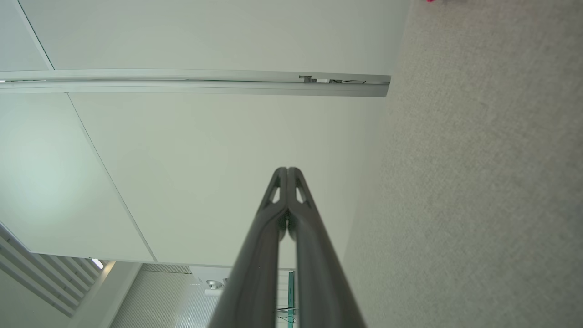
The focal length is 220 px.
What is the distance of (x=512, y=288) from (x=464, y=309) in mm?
54

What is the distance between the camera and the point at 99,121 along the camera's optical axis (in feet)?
2.489

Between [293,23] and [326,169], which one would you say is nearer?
[293,23]

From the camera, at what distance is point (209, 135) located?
78.2 centimetres

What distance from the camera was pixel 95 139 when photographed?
0.799 m

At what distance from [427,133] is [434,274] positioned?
143mm

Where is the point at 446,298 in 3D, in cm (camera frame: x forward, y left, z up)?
(19.6, -14.1, -12.4)

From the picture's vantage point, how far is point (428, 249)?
0.225 m

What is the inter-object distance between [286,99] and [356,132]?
256 millimetres

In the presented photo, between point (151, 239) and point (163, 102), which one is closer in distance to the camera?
point (163, 102)

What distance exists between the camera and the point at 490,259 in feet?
0.507

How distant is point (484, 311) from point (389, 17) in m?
0.635

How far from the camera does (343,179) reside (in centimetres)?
86.2

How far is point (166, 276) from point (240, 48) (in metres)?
2.777

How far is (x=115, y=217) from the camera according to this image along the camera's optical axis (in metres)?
1.033

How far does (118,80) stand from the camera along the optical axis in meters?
0.684

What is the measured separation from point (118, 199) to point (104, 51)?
626 mm

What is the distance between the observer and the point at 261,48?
61.9 cm

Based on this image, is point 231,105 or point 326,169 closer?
point 231,105

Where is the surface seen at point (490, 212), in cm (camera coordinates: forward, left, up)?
(15.7, -14.4, -3.7)

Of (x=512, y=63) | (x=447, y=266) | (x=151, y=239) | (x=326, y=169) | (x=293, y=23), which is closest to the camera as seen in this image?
(x=512, y=63)

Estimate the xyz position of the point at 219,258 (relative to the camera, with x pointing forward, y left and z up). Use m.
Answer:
(1.209, 0.384, -0.531)

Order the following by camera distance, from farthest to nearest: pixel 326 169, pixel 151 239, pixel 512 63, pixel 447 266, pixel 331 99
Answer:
pixel 151 239 > pixel 326 169 > pixel 331 99 > pixel 447 266 > pixel 512 63
